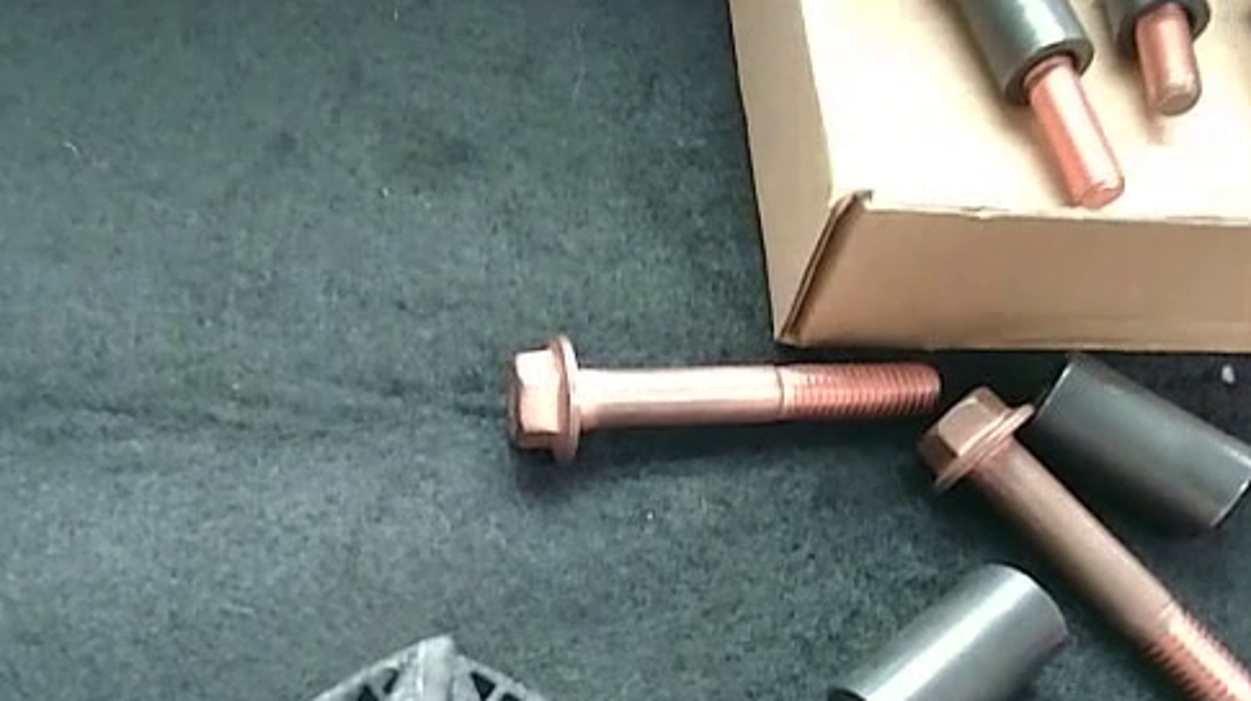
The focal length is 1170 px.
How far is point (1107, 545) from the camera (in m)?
0.180
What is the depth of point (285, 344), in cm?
19.5
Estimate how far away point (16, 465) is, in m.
0.181
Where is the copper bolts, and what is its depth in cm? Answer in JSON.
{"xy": [726, 393], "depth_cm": 18.7}
